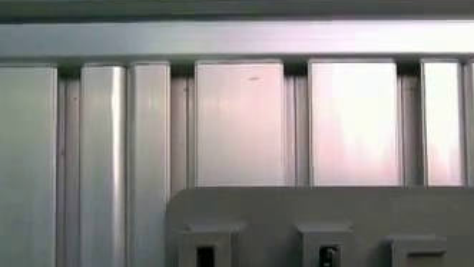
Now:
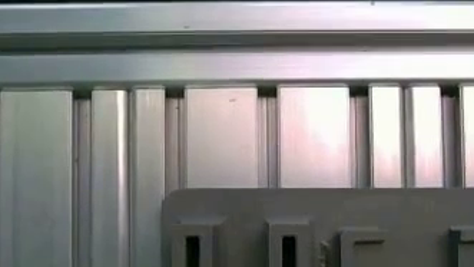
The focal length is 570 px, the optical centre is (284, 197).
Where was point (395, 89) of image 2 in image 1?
[453, 66]
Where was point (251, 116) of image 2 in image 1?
[276, 99]
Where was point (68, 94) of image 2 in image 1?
[52, 71]
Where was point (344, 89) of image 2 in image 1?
[390, 66]
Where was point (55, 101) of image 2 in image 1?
[36, 80]
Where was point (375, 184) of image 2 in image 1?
[429, 181]
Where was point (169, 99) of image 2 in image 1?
[176, 79]
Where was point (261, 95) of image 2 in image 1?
[288, 73]
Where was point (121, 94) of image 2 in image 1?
[116, 71]
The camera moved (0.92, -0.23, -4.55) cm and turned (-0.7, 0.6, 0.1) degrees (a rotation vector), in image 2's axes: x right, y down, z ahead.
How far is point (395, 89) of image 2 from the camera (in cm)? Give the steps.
In image 1: (453, 66)
Lens distortion: small
Without the rotation = (453, 66) rotated by (0.7, -0.6, -0.1) degrees = (447, 59)
Shift in x = 447 - 395 = 52 px
Pixels from centre = 447 - 284 = 163 px
Depth = (focal length * move right - pixels from centre * move ahead) / shift = (570 * 0.92 - 163 * (-4.55)) / 52 = (524.4 - (-741.65)) / 52 = 1266.05 / 52 = 24.3 cm
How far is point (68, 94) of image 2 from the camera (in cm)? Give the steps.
In image 1: (52, 71)
Lens distortion: small
Without the rotation = (52, 71) rotated by (0.7, -0.6, -0.1) degrees = (44, 64)
Shift in y = 64 - 94 = -30 px
Pixels from centre = 64 - 197 = -133 px
Depth = (focal length * move down - pixels from centre * move ahead) / shift = (570 * (-0.23) - (-133) * (-4.55)) / (-30) = (-131.1 - 605.15) / (-30) = -736.25 / (-30) = 24.5 cm
